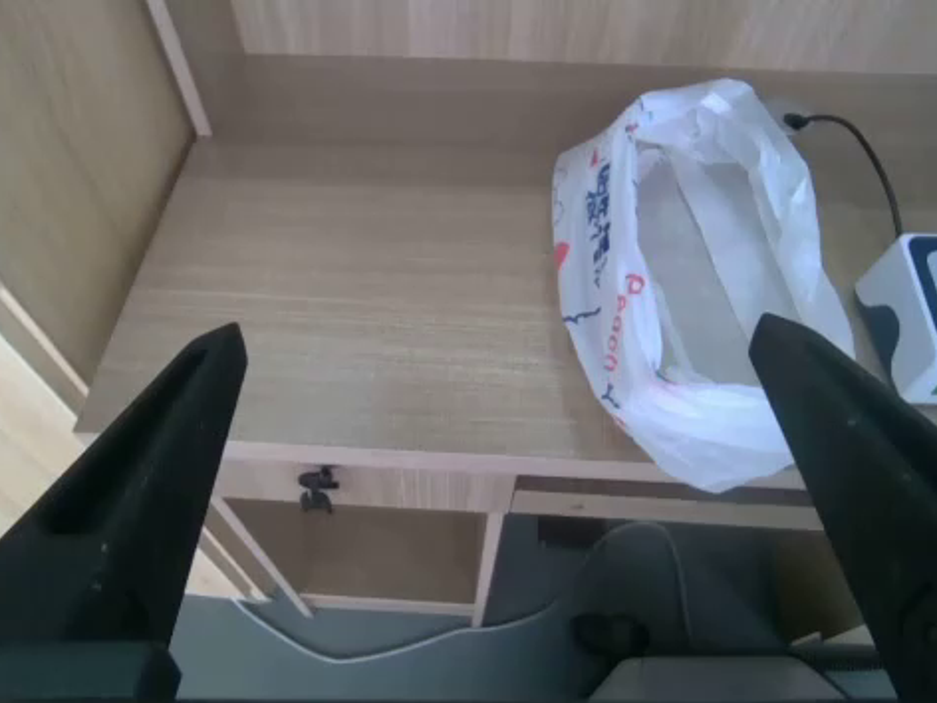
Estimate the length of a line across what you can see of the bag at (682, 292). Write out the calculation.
True span ≈ 19.6 cm
Edges: (566, 323), (819, 256)
Span in the image = √((819 - 566)² + (323 - 256)²) = 262 px
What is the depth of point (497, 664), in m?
1.041
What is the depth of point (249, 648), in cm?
106.3
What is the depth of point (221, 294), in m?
0.535
